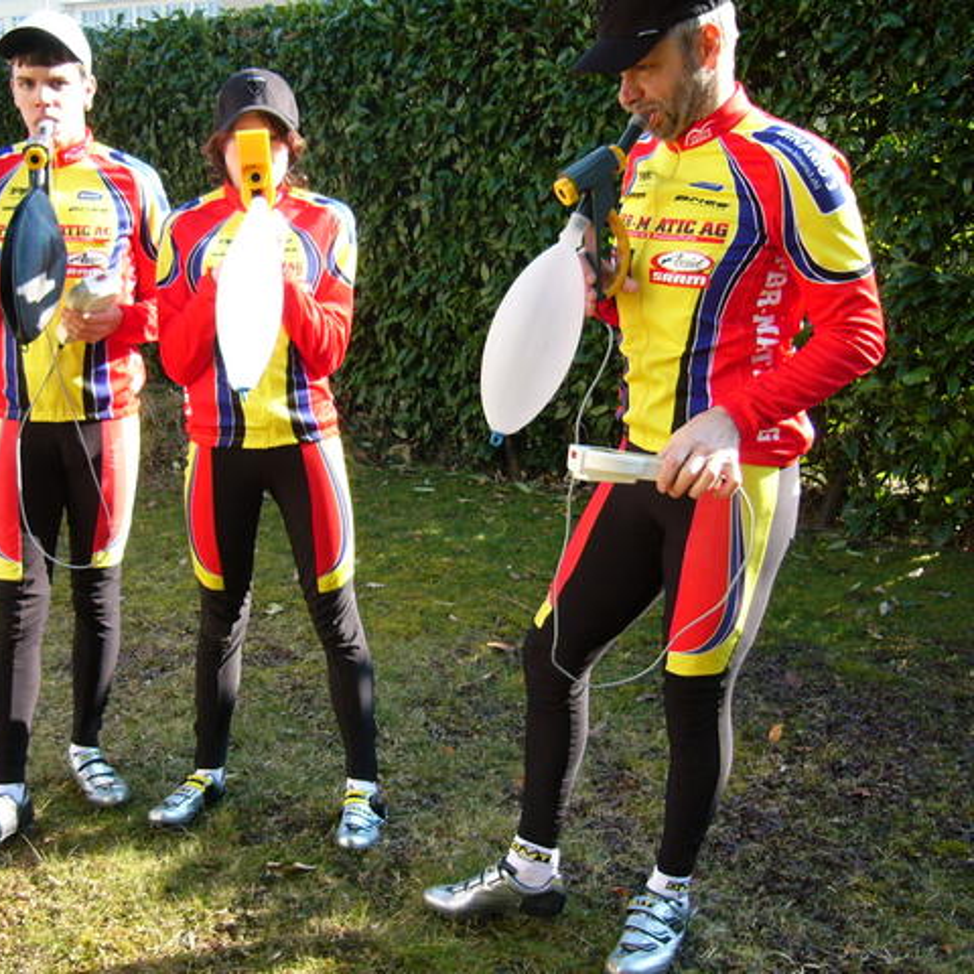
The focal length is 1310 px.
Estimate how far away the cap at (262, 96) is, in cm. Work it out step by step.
Edge pixels: (215, 104), (297, 104)
Physical size: about 16.9 cm
Apparent size = 297 - 215 = 82 px
Distance from the camera = focal length * physical size / apparent size = 1310 * 16.9 / 82 = 270.0 cm
